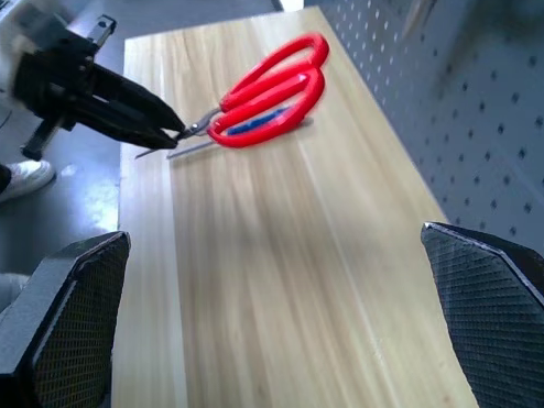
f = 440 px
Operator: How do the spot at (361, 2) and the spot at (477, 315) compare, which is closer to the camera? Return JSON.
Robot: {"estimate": "spot at (477, 315)"}
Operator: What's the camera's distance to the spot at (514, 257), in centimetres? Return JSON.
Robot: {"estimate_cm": 7.7}
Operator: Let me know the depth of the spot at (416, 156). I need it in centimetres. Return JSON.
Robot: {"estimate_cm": 40.8}
